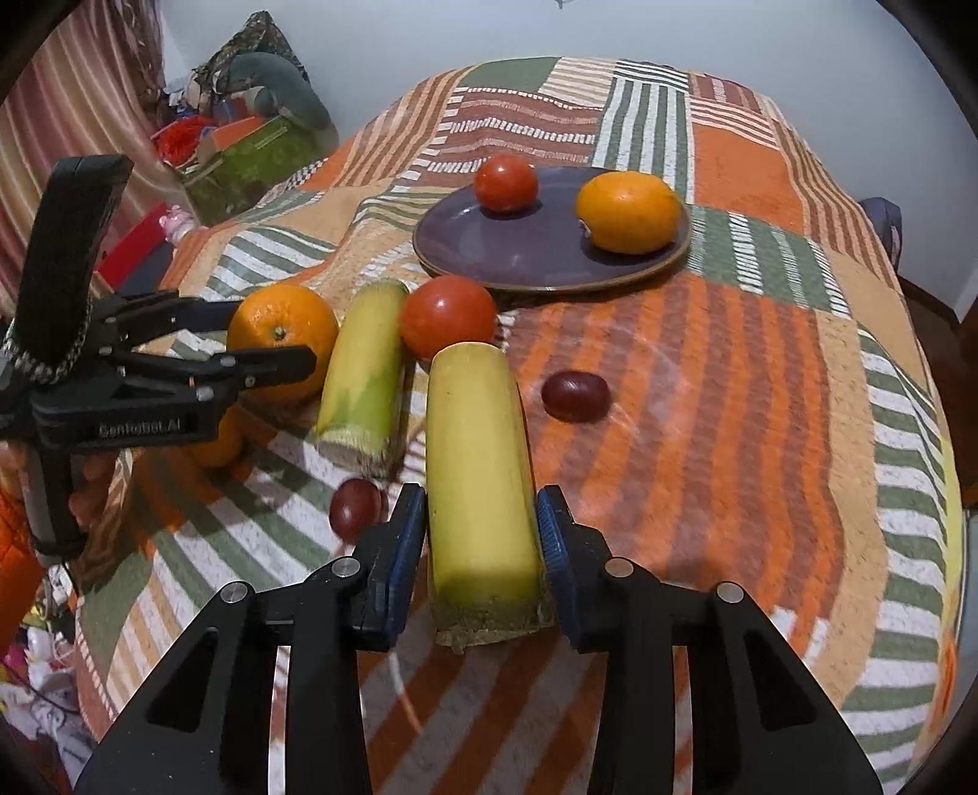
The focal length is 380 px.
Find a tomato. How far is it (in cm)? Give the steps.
Position in the image: (450, 310)
Edges: (399, 327), (493, 301)
Apparent size = sqrt((493 - 399)**2 + (327 - 301)**2) = 98 px
Real size ~ 4.6 cm
Depth = focal length * real size / apparent size = 380 * 4.6 / 98 = 17.8 cm
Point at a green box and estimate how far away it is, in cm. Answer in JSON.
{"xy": [232, 180], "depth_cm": 99.8}
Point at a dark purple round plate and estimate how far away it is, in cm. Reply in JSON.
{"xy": [538, 249], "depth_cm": 22.8}
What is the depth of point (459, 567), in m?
0.095
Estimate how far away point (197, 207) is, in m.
1.111
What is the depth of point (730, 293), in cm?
17.6
